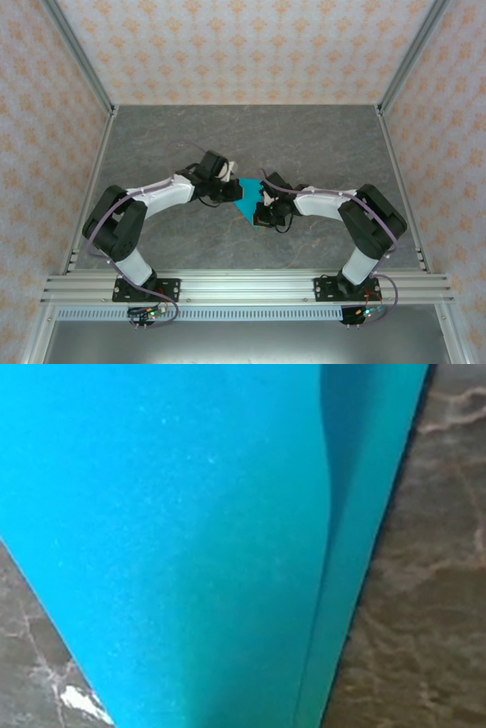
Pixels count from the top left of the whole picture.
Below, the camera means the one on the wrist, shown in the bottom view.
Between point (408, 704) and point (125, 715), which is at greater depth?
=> Point (125, 715) is more distant.
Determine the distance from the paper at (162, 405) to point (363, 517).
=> It comes to 22 millimeters.
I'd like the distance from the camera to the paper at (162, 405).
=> About 71 millimeters.
